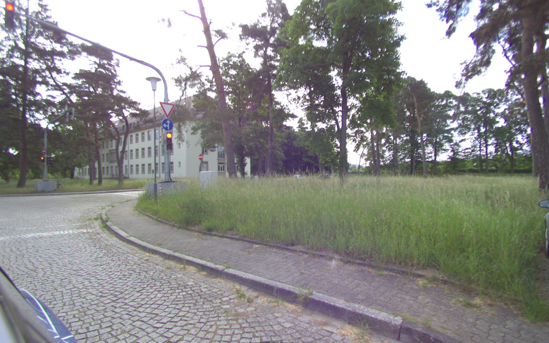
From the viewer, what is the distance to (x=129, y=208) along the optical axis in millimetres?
13366

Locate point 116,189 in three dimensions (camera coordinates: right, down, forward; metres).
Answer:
(-16.69, 2.01, 30.98)

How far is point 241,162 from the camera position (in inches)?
1178

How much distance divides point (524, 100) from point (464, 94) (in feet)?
143

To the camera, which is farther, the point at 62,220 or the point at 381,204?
the point at 62,220

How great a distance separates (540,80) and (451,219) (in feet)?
13.7

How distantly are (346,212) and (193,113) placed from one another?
17274mm

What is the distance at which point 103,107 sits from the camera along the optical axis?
1111 inches

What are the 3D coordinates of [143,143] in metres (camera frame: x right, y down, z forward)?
(-28.05, -5.88, 63.41)

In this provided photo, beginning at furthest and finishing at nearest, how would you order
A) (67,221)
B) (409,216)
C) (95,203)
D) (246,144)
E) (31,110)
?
(31,110), (246,144), (95,203), (67,221), (409,216)

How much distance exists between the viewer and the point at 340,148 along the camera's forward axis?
21016 millimetres

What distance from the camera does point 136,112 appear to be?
32262 millimetres

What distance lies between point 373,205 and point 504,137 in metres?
96.2

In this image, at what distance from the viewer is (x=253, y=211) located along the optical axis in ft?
22.6

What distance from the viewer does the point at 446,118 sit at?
41987mm

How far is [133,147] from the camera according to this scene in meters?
66.7

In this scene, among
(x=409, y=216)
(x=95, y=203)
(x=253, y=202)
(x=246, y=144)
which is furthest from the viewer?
(x=246, y=144)

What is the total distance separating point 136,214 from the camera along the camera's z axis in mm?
11009

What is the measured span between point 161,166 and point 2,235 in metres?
53.1

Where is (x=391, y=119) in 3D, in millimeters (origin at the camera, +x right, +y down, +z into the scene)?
(8263, -3391, 19508)

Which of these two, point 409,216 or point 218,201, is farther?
point 218,201

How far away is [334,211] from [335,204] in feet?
2.15

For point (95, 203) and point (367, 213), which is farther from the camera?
point (95, 203)
